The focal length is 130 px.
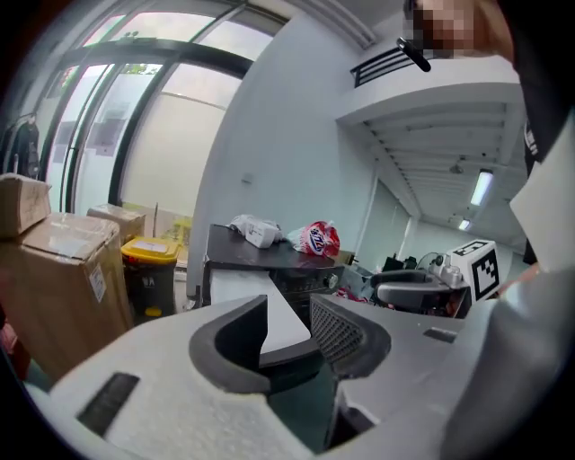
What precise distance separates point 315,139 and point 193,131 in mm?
1338

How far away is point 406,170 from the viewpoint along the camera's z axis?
2244 millimetres

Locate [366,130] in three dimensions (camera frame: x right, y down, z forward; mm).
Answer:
(1239, -1535, 1678)

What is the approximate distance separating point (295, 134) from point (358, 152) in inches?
46.12

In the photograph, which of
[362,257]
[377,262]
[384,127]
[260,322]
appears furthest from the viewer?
[377,262]

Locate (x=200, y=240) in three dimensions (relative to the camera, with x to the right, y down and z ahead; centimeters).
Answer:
(-74.2, 10.7, 104.1)

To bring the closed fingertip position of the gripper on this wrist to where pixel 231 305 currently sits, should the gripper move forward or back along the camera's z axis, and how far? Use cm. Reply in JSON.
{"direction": "back", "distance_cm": 2.4}

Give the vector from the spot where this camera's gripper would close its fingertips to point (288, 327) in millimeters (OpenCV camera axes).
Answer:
(-5, 140, 118)

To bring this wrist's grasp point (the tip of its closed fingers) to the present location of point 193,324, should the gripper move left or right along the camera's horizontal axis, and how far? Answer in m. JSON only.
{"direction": "left", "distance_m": 0.057}

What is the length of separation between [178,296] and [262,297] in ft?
4.747

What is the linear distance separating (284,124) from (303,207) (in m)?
0.913

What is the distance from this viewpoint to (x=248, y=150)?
1.094 m

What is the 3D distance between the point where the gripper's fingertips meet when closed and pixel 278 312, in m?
0.203

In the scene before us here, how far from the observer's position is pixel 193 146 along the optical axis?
1080 mm

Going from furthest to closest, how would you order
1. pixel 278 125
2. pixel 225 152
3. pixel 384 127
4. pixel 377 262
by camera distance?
pixel 377 262, pixel 384 127, pixel 278 125, pixel 225 152

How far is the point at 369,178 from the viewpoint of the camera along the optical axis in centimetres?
204.8

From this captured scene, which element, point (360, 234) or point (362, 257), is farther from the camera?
point (362, 257)

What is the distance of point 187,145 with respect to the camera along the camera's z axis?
3.436 feet

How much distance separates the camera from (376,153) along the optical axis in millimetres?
1938

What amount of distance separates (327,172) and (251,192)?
983 mm

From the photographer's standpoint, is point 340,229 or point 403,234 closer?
point 340,229

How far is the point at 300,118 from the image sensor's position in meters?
1.243

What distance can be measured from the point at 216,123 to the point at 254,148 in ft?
1.940

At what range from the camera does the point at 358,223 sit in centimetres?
206.6

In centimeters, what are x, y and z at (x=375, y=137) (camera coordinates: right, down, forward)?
(148.0, -153.9, 178.9)

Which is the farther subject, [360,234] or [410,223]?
[410,223]

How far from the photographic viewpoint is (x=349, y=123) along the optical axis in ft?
4.830
